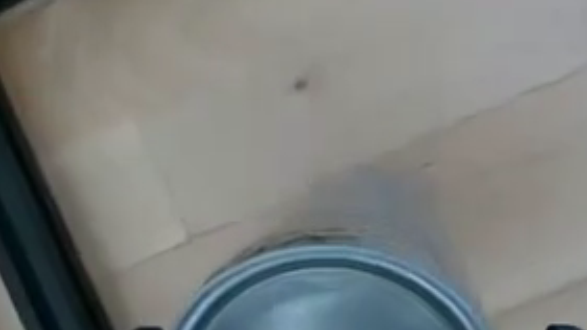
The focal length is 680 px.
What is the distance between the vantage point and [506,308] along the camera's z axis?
222 millimetres

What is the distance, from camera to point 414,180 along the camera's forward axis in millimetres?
226

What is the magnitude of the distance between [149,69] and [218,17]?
3.0 cm

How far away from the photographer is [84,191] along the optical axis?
9.63 inches

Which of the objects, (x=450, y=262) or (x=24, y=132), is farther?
(x=24, y=132)

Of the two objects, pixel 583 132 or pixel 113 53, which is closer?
pixel 583 132

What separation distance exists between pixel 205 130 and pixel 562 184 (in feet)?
0.393

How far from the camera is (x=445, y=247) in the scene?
0.738 ft

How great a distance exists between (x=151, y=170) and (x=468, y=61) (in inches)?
4.47

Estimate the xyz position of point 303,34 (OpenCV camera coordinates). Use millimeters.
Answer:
(3, -43, 230)

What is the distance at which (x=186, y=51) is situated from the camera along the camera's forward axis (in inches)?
9.34

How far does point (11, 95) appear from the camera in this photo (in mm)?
248

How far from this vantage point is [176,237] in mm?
240

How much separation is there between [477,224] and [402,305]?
12.2 centimetres

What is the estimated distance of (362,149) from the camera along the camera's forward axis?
228mm

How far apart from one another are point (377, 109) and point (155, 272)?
9.7cm

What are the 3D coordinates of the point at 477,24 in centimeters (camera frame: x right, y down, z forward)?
(5.8, -4.4, 22.2)

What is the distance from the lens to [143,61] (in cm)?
24.0

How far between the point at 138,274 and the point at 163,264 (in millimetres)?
10

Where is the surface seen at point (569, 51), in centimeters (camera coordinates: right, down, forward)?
(8.6, -3.5, 21.7)
